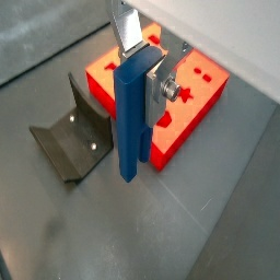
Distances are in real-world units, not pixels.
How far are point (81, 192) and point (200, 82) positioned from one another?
0.294 m

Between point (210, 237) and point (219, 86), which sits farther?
point (219, 86)

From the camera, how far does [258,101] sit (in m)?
0.418

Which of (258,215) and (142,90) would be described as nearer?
(142,90)

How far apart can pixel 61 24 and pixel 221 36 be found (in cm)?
52.2

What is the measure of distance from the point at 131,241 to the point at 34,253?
0.493 ft

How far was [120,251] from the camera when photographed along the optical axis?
0.265m

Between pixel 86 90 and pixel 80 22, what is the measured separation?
196mm

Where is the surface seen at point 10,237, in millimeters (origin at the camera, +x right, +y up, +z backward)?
(-201, -117, -269)

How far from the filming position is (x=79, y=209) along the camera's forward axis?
29.2 cm

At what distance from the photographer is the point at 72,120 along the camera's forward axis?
1.186ft

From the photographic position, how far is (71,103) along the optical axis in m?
0.396

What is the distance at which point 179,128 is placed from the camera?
0.310 m

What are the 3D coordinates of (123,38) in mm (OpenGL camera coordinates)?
(-9, 54, -121)

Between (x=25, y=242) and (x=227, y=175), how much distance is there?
1.192 feet

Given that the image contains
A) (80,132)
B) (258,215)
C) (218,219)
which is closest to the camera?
(258,215)

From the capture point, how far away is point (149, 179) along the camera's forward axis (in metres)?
0.319

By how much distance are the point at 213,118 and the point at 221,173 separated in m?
0.105

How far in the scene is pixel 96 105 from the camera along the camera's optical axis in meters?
0.393

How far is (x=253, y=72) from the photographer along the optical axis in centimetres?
6.2

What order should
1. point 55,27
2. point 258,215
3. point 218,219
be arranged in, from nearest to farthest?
point 258,215 → point 218,219 → point 55,27

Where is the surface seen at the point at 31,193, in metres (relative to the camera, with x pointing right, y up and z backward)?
(-0.188, -0.072, -0.301)
